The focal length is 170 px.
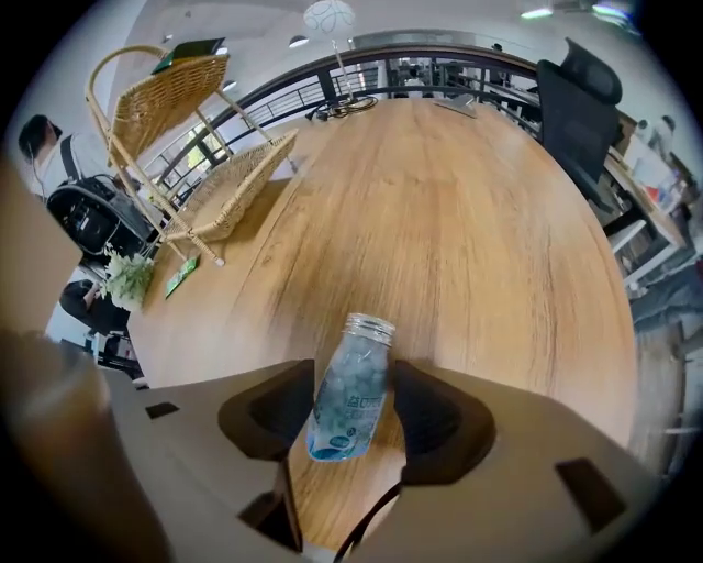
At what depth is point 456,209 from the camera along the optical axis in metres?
0.148

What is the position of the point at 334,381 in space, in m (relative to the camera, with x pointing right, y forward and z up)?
(-0.010, 0.085, -0.056)

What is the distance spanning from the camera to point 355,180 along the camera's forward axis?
19.9cm

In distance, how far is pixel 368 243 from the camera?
0.152 meters

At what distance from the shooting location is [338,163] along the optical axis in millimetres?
231

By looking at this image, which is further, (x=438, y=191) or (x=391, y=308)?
(x=438, y=191)

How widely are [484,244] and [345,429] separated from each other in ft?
0.581

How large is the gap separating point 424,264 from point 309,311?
0.339 ft

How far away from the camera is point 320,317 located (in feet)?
0.432

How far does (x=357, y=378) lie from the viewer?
83 millimetres

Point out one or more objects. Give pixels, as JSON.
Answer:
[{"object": "small clear bottle", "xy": [352, 379]}]

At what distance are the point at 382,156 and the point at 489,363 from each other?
27.9 cm

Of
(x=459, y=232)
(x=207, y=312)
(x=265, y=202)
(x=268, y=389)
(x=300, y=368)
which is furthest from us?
(x=265, y=202)

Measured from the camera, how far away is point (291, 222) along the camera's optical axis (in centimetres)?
18.9

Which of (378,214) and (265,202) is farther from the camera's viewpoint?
(265,202)

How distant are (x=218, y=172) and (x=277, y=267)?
351 mm

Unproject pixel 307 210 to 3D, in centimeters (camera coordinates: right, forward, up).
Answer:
(-5.6, 19.3, 8.6)

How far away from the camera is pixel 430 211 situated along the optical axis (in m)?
0.153
